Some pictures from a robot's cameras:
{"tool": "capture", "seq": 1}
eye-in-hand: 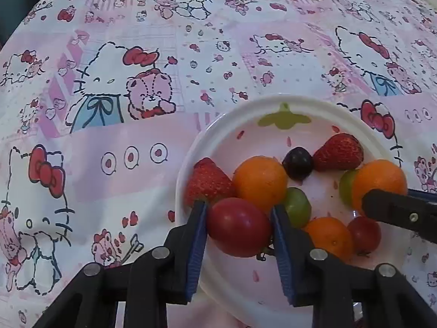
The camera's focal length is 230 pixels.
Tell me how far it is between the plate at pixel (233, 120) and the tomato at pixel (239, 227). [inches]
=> about 4.3 in
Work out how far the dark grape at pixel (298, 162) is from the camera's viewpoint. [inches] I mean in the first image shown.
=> about 7.4 in
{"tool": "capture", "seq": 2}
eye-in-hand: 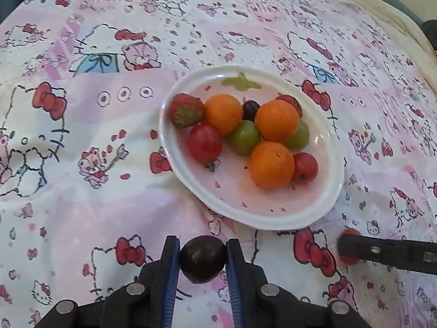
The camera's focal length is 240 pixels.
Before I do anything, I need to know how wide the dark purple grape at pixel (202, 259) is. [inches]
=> about 1.0 in
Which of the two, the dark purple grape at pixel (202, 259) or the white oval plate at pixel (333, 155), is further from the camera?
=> the white oval plate
